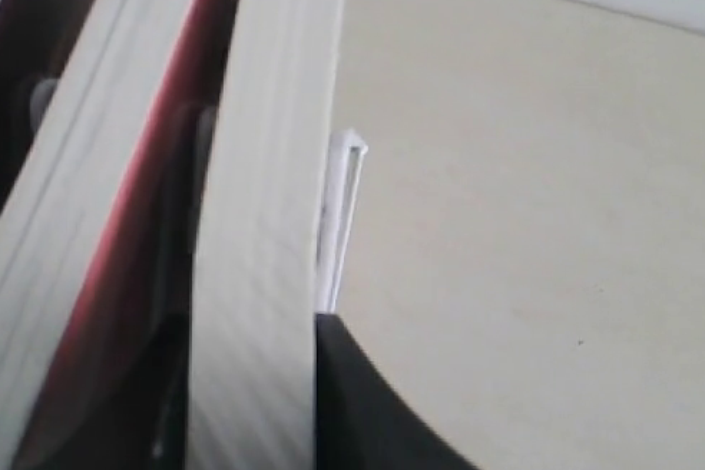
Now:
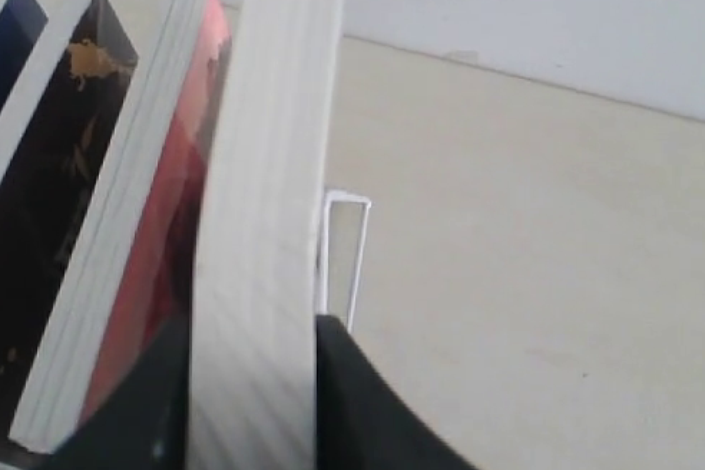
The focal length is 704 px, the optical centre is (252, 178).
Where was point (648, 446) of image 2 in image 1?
[652, 430]
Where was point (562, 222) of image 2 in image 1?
[558, 162]
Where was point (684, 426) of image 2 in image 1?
[695, 406]
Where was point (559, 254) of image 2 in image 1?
[553, 200]
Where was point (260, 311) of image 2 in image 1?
moved
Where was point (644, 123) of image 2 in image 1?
[657, 45]
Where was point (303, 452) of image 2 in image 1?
on the gripper
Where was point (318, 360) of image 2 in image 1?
on the gripper
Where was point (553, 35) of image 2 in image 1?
out of view
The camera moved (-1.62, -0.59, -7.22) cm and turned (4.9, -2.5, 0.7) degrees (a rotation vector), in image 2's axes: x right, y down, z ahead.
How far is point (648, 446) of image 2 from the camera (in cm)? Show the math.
Same point in image 1: (652, 430)
Lens distortion: small
Corrected for the turn = (652, 430) rotated by (-4.9, 2.5, -0.7) degrees = (713, 503)
Parallax in x = 713 - 648 = 65 px
Pixels from centre = 713 - 252 = 461 px
Depth = (focal length * move right - pixels from centre * move ahead) / parallax = (704 * (-1.62) - 461 * (-7.22)) / 65 = (-1140.48 - (-3328.42)) / 65 = 2187.94 / 65 = 33.7 cm
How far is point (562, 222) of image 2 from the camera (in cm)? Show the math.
Same point in image 1: (558, 162)
Lens distortion: small
Corrected for the turn = (558, 162) rotated by (-4.9, 2.5, -0.7) degrees = (596, 219)
Parallax in x = 596 - 562 = 34 px
Pixels from centre = 596 - 252 = 344 px
Depth = (focal length * move right - pixels from centre * move ahead) / parallax = (704 * (-1.62) - 344 * (-7.22)) / 34 = (-1140.48 - (-2483.68)) / 34 = 1343.2 / 34 = 39.5 cm
